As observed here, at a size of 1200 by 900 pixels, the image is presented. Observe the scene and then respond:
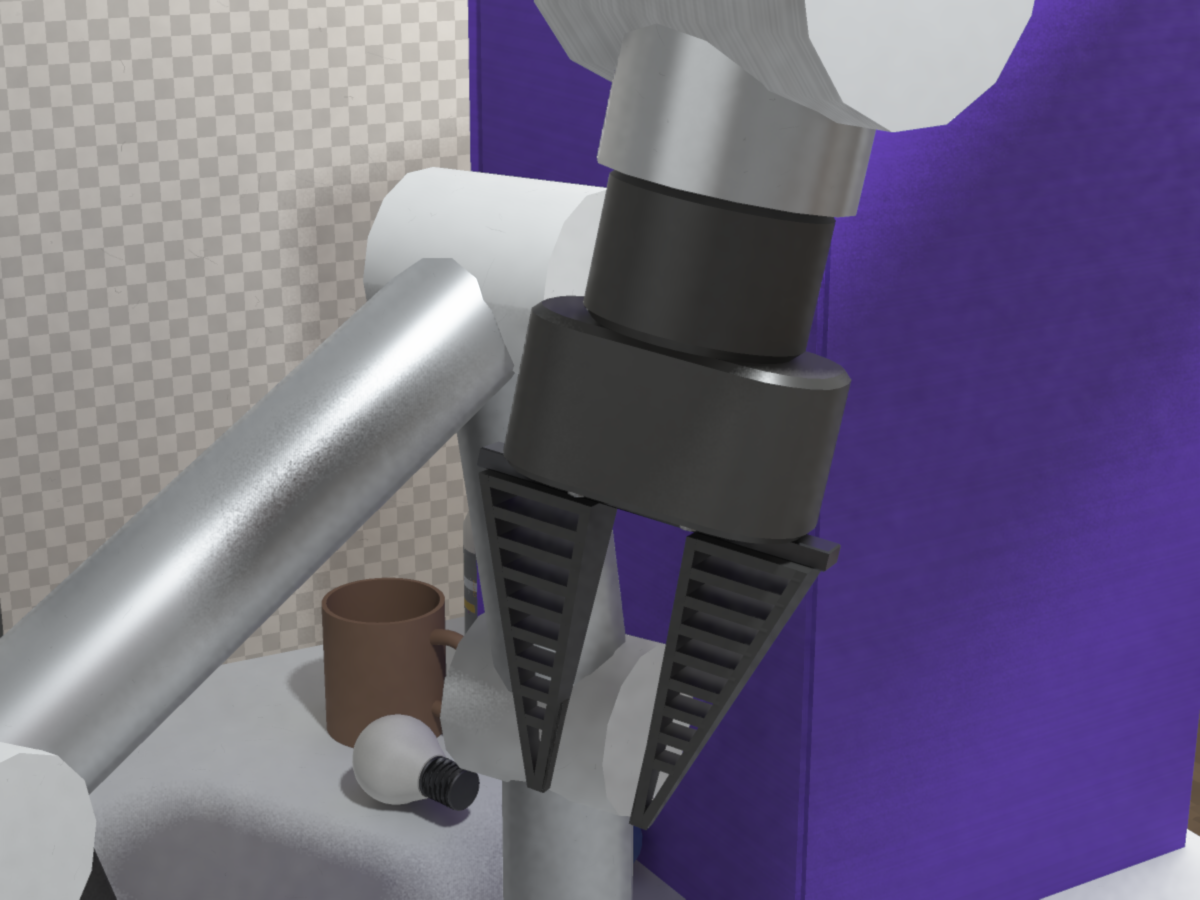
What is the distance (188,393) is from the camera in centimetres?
162.5

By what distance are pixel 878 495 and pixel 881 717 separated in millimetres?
118

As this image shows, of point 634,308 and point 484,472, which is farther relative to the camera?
point 484,472

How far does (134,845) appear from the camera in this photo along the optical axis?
116.8 centimetres

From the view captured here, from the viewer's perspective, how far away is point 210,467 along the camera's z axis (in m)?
0.715

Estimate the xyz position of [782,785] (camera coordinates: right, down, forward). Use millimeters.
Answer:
(90, 166, 1014)

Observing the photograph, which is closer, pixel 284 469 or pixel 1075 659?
pixel 284 469

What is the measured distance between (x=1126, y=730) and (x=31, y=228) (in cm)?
88.1

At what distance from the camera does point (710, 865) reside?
1.086 m

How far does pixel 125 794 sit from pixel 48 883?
577 millimetres

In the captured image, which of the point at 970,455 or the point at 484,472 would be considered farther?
the point at 970,455

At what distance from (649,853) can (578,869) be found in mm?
259

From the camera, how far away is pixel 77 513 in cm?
160.9

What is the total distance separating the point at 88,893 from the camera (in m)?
1.098

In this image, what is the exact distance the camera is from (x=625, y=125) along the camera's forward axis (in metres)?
0.544

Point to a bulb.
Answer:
[409, 765]

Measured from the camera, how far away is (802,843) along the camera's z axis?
1.013 m

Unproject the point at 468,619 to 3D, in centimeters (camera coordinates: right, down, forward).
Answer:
(-8.9, 11.4, 138.7)
